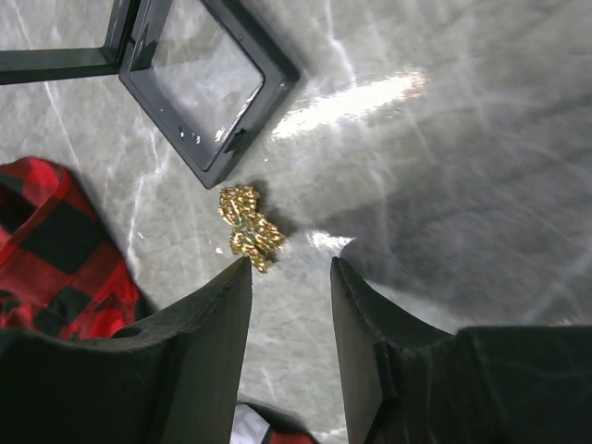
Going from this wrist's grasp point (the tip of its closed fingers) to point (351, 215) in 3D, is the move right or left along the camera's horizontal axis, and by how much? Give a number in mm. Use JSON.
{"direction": "right", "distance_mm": 24}

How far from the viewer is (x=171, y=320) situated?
83 mm

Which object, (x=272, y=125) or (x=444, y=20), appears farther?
(x=272, y=125)

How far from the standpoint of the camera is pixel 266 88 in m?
0.124

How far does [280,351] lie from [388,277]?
95 mm

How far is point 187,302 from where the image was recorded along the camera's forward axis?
3.82 inches

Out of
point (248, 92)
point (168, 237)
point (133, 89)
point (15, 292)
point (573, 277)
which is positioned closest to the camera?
point (573, 277)

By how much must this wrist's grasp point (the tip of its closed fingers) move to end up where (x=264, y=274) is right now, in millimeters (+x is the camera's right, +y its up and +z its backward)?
(-14, -9, -35)

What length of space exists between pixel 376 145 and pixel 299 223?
2.00 inches

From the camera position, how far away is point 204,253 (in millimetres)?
206

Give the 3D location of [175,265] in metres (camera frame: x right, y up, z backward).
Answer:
(-0.081, -0.029, -0.231)

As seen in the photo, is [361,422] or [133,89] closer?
[361,422]

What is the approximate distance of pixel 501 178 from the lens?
10.3 cm

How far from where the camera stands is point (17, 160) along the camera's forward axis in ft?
1.031

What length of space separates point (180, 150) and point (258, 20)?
6.7 cm

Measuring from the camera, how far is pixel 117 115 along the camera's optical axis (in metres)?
0.199

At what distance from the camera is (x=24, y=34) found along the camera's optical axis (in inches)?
8.57

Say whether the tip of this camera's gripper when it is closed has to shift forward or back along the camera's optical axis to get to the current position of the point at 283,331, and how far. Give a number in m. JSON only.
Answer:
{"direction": "forward", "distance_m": 0.045}

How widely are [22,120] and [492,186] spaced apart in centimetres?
32.2

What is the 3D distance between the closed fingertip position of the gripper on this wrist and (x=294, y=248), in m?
0.015

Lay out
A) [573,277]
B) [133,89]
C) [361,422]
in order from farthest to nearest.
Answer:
[133,89] > [573,277] > [361,422]

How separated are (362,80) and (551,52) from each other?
5.0 cm

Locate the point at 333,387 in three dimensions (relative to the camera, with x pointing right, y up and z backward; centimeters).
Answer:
(1.6, -8.8, -19.1)

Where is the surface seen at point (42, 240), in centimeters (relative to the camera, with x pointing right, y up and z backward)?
(-17.3, -1.3, -23.9)

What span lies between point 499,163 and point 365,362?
7.1cm

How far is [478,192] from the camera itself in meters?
0.108
